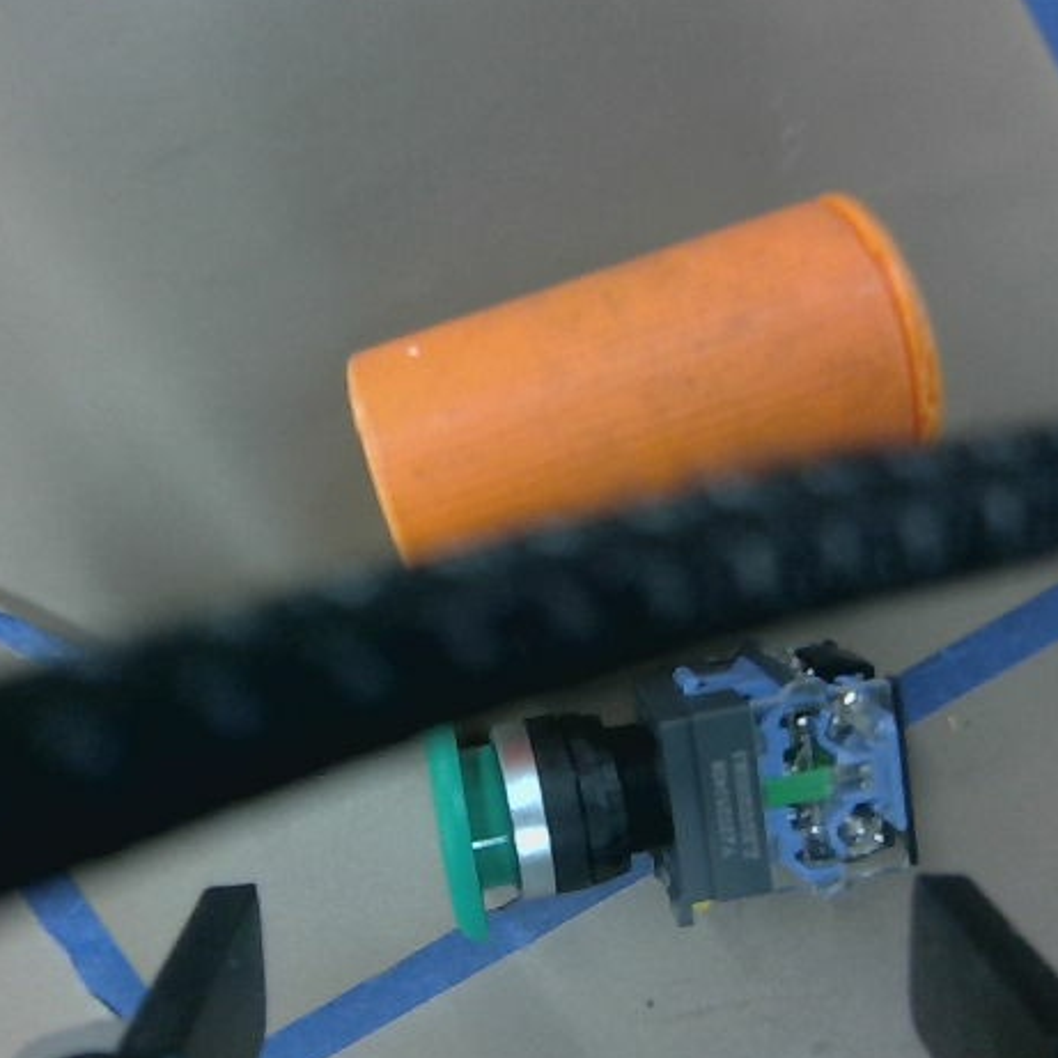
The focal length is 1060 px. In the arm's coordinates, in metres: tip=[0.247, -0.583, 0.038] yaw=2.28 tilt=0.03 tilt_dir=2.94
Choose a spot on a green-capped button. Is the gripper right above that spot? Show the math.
Green-capped button: pixel (673, 806)
Spot straight below the gripper: (571, 875)
Offset right in the picture: about 0.017 m
Offset up in the picture: about 0.011 m
Picture right, in the arm's axes = (cos(yaw), sin(yaw)) = (cos(2.28), sin(2.28)) = (-0.651, 0.759)
Picture up, in the arm's axes = (-sin(yaw), cos(yaw)) = (-0.759, -0.651)
Move = offset right * picture right + offset up * picture up = 0.017 * (-0.651, 0.759) + 0.011 * (-0.759, -0.651) = (-0.019, 0.006) m
Goal = tip + move = (0.247, -0.583) + (-0.019, 0.006) = (0.228, -0.577) m
Distance to move = sqrt((-0.019)^2 + 0.006^2) = 0.01992 m
Lined up (within 0.02 m)? 0.01992 < 0.02, so yes
